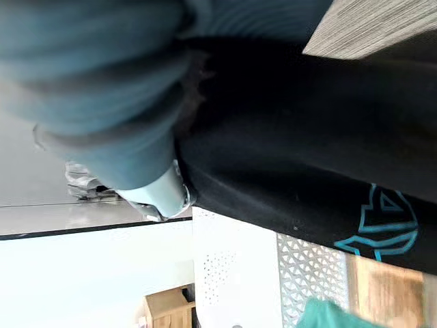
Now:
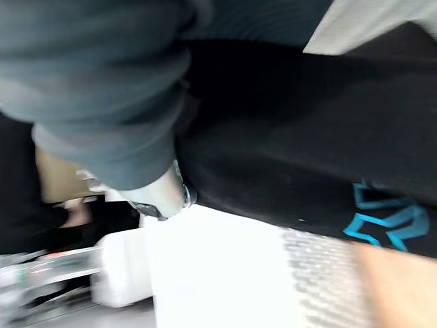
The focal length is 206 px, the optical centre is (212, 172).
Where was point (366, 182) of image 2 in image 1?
on the gripper
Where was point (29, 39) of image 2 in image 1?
on the gripper
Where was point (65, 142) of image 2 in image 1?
on the gripper
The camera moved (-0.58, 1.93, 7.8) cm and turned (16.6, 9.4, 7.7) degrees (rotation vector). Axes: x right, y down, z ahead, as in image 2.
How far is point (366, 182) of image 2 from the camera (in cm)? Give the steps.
In image 1: it moves with the camera, so can't triangulate
Estimated depth ≈ 7.1 cm
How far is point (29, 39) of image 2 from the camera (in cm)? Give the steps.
In image 1: it moves with the camera, so can't triangulate
Estimated depth ≈ 3.8 cm
